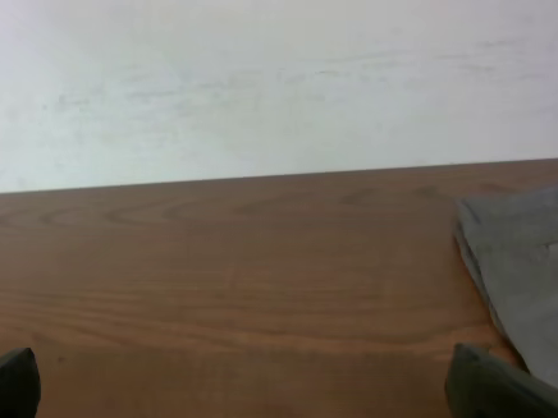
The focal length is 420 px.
Prompt: Which way is the grey cloth at pixel 554,242, left or right of the gripper jaws?
Response: My answer: right.

Prompt: I'd like the distance from the camera to the grey cloth at pixel 554,242. Answer in cm.
Response: The depth is 35.2 cm.

